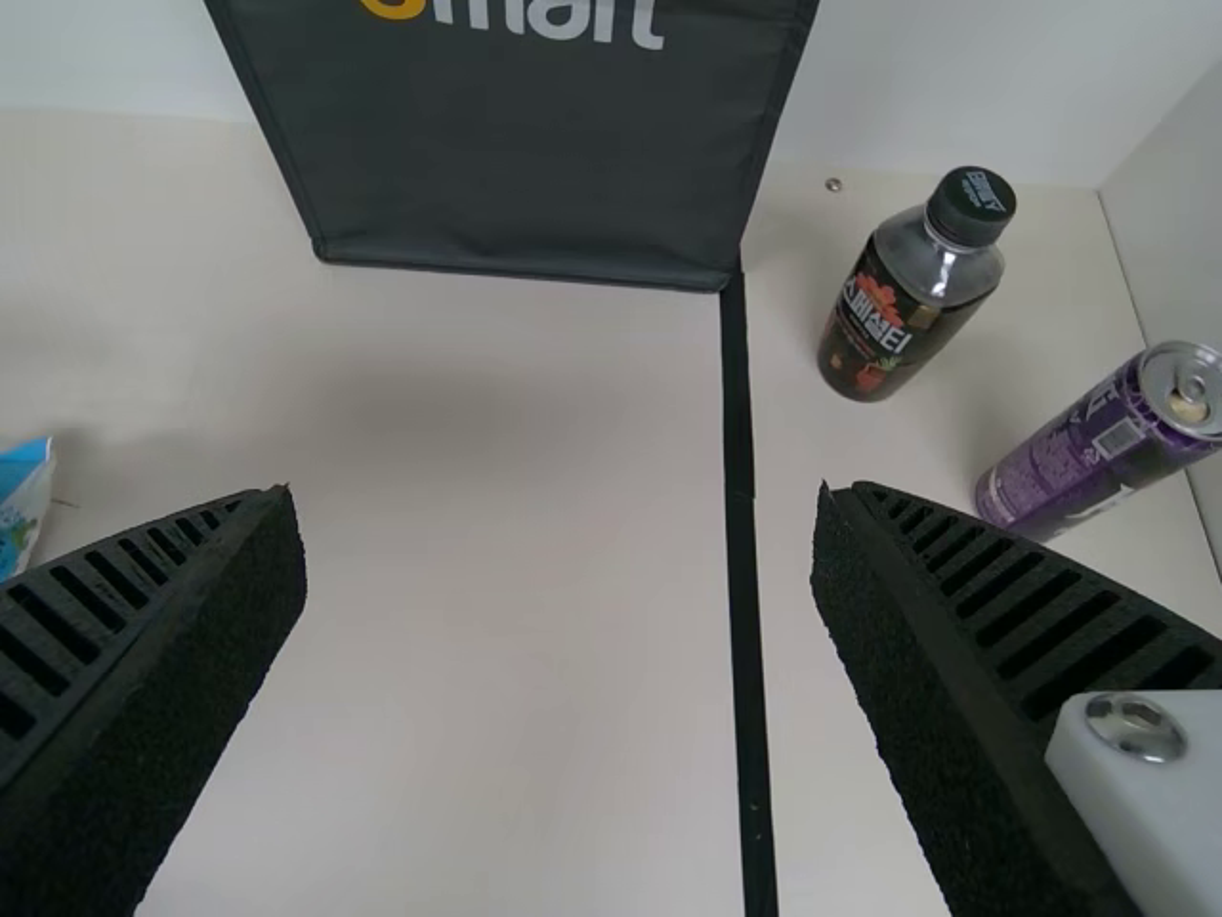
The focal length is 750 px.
The bottle at 927,268 is approximately 0.07 meters in width.
The depth of the purple can at 1148,421 is 0.35 meters.
The Euclidean distance from the bottle at 927,268 to the purple can at 1148,421 measures 0.13 meters.
A ruler laid along the bottle at 927,268 would read about 0.16 meters.
The z-distance from the camera to the bottle at 927,268 is 0.40 meters.
